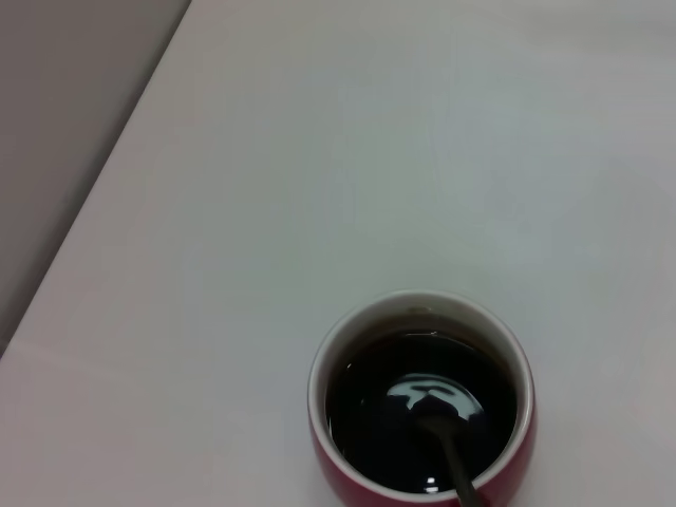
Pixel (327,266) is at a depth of 35.8 cm.
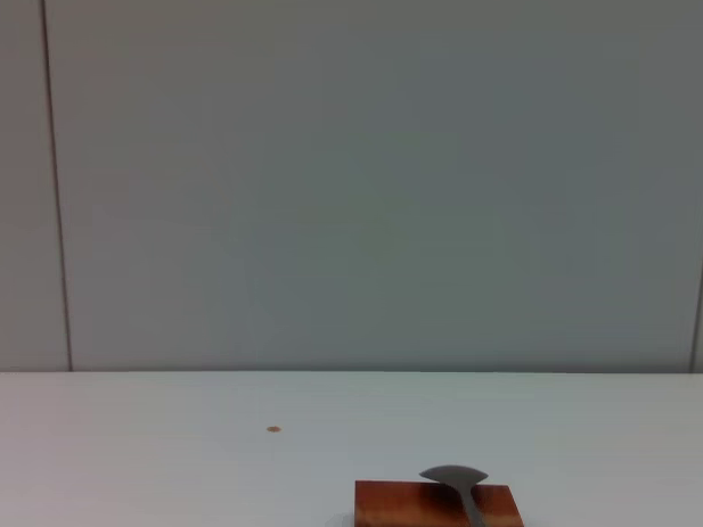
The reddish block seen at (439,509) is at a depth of 25.4 cm.
